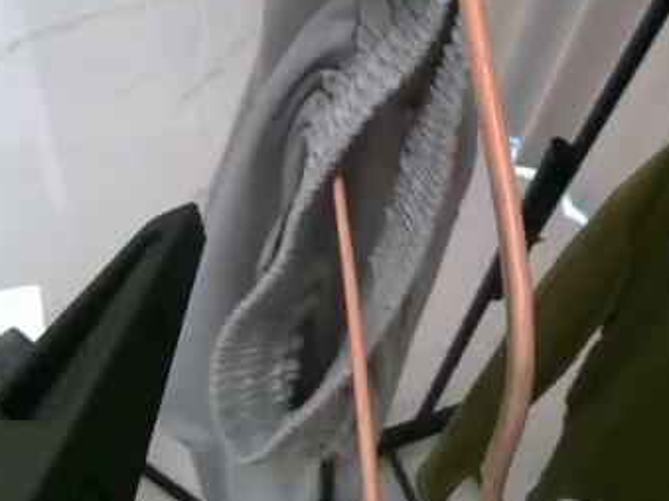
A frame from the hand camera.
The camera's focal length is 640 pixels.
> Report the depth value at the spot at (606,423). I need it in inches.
25.1 inches
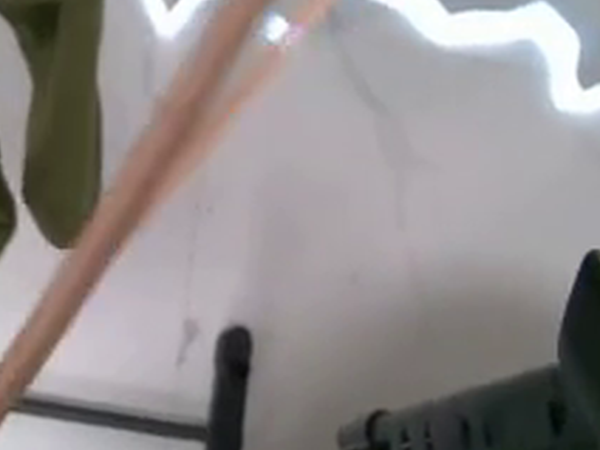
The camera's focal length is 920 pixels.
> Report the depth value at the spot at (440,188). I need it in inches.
49.4 inches
